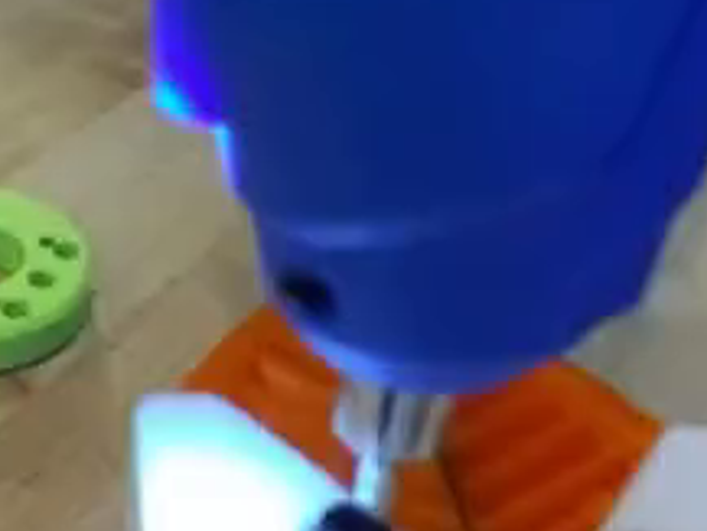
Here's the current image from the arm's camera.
the point at (526, 281) distance from viewpoint	128 millimetres
estimated 3D distance, the point at (666, 34) to the point at (210, 307)	341 millimetres
the point at (57, 43) depth (from camera)	588 millimetres
farther from camera (the point at (17, 265) vs the point at (216, 135))	the point at (216, 135)
the point at (210, 307) camera range	445 millimetres
line length the point at (216, 135) to the point at (206, 298)	118 millimetres
the point at (206, 298) distance to camera	450 millimetres
depth at the point at (666, 34)	116 millimetres
